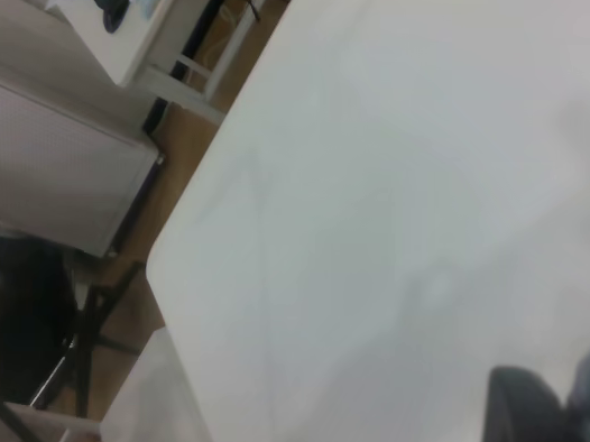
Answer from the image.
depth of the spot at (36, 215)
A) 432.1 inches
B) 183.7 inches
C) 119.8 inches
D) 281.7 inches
C
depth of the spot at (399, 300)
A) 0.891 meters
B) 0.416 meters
B
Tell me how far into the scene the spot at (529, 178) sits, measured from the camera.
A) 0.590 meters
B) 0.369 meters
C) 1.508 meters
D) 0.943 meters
B
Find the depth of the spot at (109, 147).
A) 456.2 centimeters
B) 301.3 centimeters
B
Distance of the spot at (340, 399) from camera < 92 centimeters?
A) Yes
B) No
A
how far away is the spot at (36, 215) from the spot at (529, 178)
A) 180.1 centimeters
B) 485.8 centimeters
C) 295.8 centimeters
C
